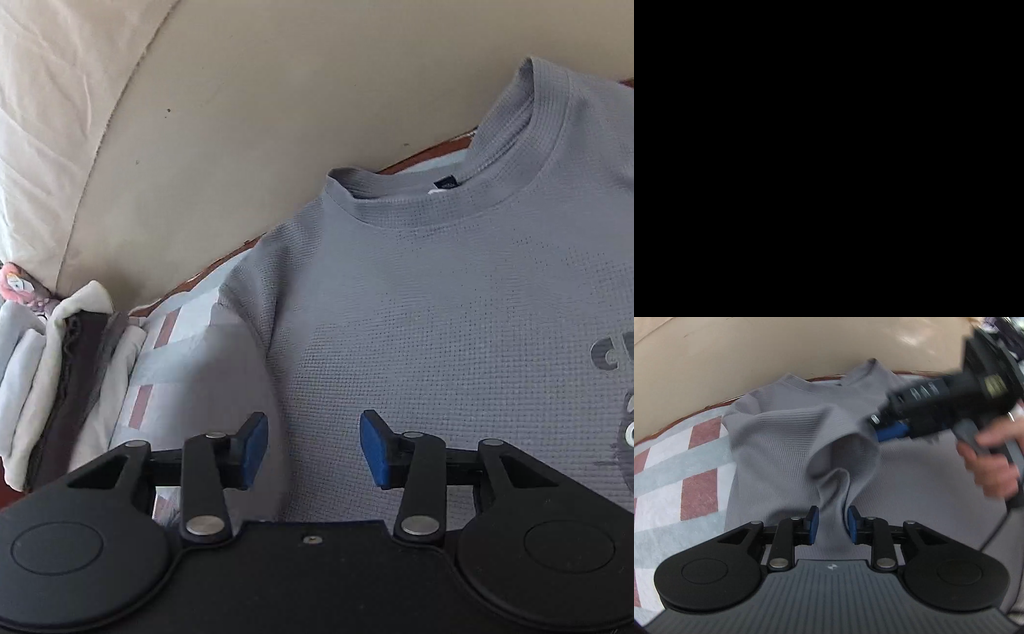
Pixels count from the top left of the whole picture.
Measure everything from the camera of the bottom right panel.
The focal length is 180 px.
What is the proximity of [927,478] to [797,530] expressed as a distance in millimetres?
196

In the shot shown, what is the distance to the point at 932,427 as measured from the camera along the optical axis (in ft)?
0.54

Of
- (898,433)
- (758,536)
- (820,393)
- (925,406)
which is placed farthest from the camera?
(820,393)

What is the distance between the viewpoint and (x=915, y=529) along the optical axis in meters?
0.09

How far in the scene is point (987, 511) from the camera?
7.90 inches

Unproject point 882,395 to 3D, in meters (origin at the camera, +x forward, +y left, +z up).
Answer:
(0.324, -0.098, 0.156)

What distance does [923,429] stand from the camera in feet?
0.56

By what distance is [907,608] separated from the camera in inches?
1.56

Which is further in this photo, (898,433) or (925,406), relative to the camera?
(898,433)

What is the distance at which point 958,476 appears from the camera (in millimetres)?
232

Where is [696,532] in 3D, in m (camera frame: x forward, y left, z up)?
(0.168, 0.164, -0.069)

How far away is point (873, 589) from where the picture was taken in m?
0.05

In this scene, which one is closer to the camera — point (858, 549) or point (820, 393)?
point (858, 549)

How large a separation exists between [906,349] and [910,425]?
33.4 centimetres

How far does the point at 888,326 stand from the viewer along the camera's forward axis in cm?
29.0

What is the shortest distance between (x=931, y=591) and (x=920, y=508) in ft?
0.57

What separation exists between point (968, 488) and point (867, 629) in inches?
10.68
